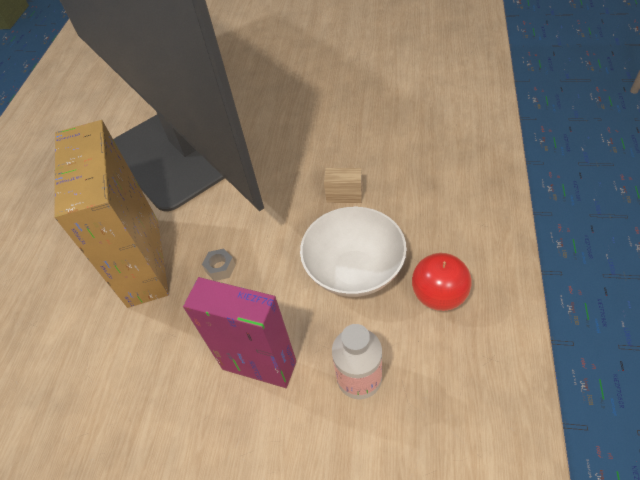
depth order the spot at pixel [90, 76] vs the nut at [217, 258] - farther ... The spot at pixel [90, 76]
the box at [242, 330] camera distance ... 53.7 centimetres
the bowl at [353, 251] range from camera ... 75.3 centimetres
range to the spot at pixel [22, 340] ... 72.4 centimetres
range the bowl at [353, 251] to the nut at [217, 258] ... 19.7 centimetres
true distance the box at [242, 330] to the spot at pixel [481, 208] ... 42.5 centimetres
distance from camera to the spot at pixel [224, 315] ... 52.4 centimetres
